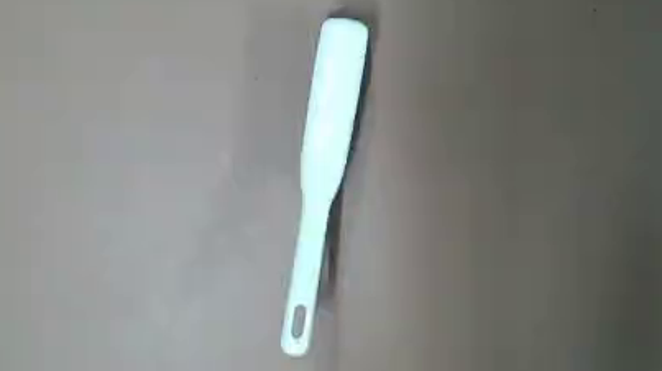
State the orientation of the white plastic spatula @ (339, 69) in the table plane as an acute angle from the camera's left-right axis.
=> 80°
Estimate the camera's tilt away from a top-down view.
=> 8°
